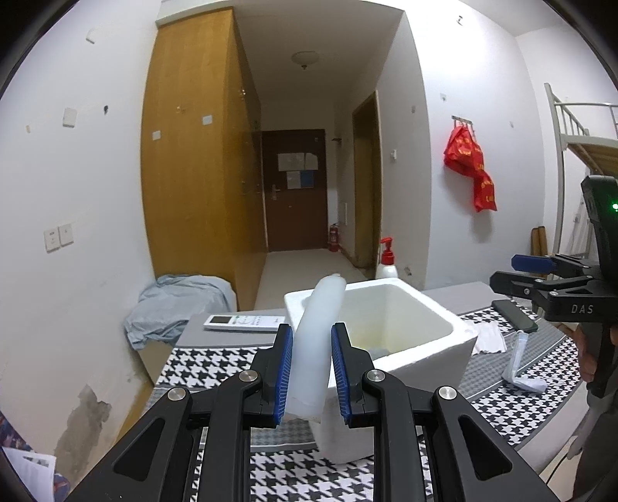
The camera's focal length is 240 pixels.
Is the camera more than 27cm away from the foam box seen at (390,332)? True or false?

true

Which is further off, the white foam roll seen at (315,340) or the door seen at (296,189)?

the door

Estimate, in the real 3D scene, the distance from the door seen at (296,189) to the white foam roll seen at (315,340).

385.1cm

